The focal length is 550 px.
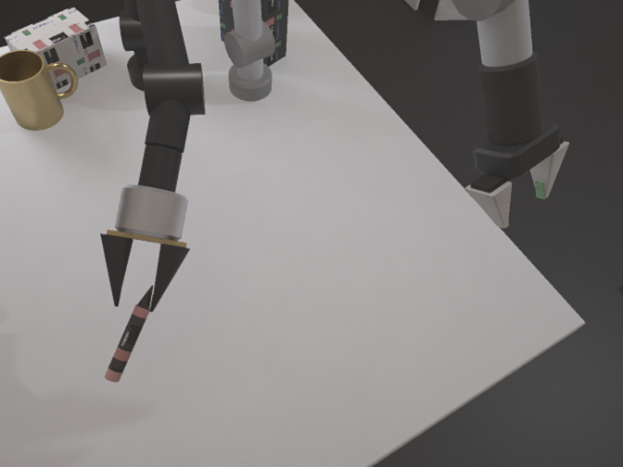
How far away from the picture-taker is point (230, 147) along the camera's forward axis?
0.870 meters

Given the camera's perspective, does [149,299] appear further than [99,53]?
No

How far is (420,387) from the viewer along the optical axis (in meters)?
0.679

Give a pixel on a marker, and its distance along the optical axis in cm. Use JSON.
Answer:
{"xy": [129, 338], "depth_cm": 60.9}

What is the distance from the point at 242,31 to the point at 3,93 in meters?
0.362

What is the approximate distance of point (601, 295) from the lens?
71.01 inches

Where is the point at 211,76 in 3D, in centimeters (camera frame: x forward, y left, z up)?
(95.6, 17.5, 27.5)

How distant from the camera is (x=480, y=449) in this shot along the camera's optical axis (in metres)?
1.499

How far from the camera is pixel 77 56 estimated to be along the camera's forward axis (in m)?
0.896

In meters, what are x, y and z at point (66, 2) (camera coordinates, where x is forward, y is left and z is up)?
(2.409, 1.080, 1.019)

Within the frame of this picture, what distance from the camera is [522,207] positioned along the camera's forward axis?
1983 mm

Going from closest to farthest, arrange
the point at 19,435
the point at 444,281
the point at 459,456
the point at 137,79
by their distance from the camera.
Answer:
the point at 19,435
the point at 444,281
the point at 137,79
the point at 459,456

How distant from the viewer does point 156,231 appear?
1.950 feet

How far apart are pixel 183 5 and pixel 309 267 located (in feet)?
2.049

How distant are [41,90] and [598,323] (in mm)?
1694

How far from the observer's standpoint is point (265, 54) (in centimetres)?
87.1

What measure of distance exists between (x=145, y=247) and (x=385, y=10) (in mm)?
2182

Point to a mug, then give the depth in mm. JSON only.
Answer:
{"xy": [31, 94], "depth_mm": 801}

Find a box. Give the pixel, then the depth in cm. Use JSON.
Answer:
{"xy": [62, 44], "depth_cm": 86.1}

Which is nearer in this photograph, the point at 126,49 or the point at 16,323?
the point at 16,323
